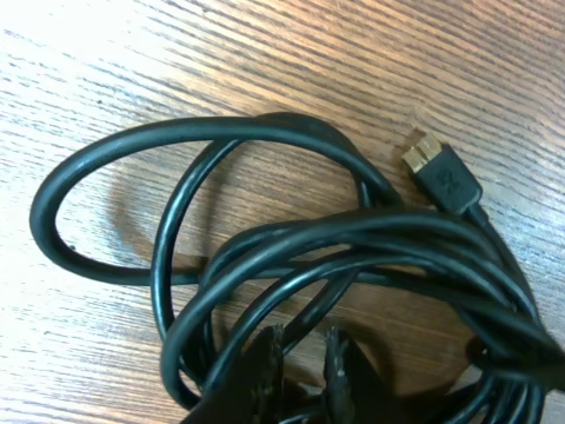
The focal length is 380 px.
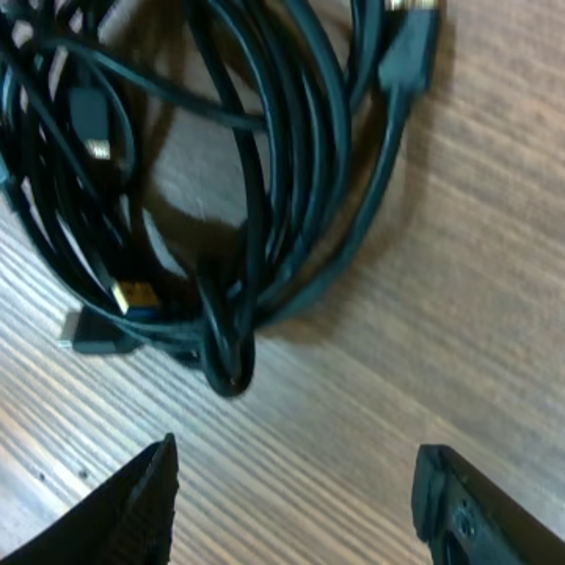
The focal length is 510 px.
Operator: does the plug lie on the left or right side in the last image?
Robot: left
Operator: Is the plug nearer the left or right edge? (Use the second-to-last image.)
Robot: right
